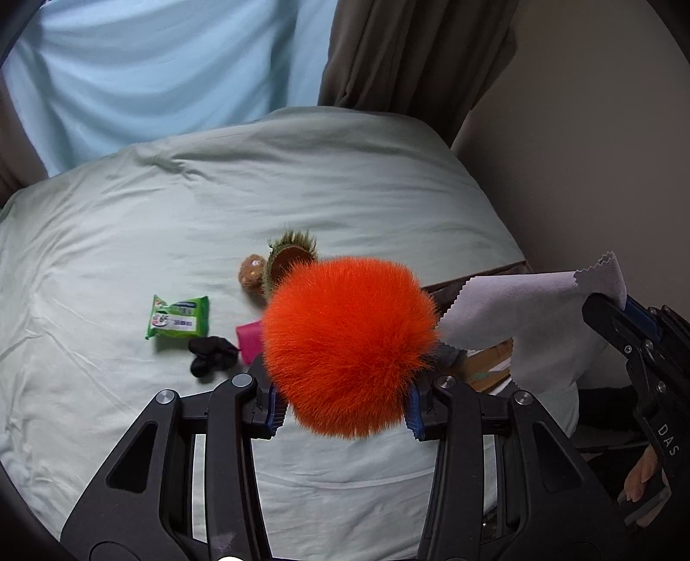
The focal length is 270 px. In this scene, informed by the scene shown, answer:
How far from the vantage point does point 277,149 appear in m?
0.576

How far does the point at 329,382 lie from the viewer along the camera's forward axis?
0.065 metres

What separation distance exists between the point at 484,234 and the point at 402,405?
61.9cm

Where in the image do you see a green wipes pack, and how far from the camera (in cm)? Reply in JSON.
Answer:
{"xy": [179, 317], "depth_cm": 34.0}

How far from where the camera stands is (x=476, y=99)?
73.3 centimetres

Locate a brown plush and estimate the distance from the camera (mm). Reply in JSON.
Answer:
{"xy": [252, 274], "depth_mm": 390}

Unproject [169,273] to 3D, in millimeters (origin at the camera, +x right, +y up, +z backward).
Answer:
(-315, -14, -402)

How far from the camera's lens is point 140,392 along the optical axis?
0.955ft

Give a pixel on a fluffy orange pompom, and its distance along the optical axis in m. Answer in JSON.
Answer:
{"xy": [349, 343], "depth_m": 0.067}

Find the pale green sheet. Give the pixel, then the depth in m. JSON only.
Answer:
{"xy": [129, 215], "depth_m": 0.433}

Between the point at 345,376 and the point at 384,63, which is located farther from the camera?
the point at 384,63

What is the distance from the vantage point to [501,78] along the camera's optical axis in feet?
2.020

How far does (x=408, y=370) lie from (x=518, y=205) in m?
0.893

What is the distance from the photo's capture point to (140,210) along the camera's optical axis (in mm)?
446

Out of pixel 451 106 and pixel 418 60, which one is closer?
pixel 418 60

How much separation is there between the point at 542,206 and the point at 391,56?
0.645 metres

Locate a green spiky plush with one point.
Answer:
(291, 254)

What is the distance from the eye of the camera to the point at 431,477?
0.308 meters

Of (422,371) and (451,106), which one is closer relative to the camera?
(422,371)

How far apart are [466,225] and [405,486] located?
564 mm

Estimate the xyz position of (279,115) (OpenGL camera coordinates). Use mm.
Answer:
(-182, 416, -637)

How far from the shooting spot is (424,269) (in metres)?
0.511
